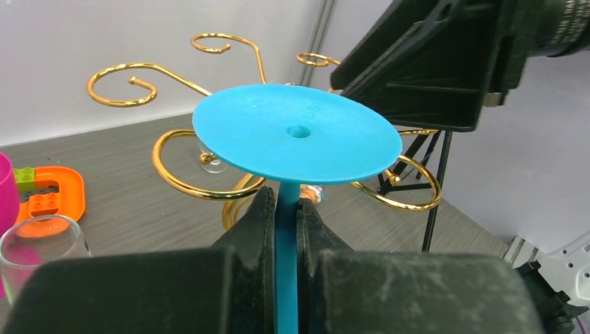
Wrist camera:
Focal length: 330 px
Which of the surface at (307, 226) or the surface at (534, 76) is the shorter distance from the camera?
A. the surface at (307, 226)
B. the surface at (534, 76)
Answer: A.
Check the photo: how much farther is the surface at (555, 204) than the surface at (143, 227)?
A. 17 centimeters
B. 31 centimeters
Answer: A.
Compute the depth of the surface at (484, 315) in camera coordinates.
A. 6 centimeters
B. 3 centimeters
Answer: B.
Camera-to-surface at (547, 231) range?
A. 135 centimeters
B. 70 centimeters
C. 260 centimeters
Answer: B.
The surface at (584, 121) is how far from the camera?
A. 16 centimeters
B. 61 centimeters
C. 25 centimeters
D. 39 centimeters
Answer: B.
Say how far the surface at (584, 121) is from the surface at (547, 231).
A. 25 centimeters
B. 37 centimeters
Answer: A.
If you stretched a string from the surface at (534, 76) straight to the surface at (484, 315), how long would it be?
A. 277 centimeters
B. 182 centimeters
C. 79 centimeters
D. 120 centimeters
Answer: C.
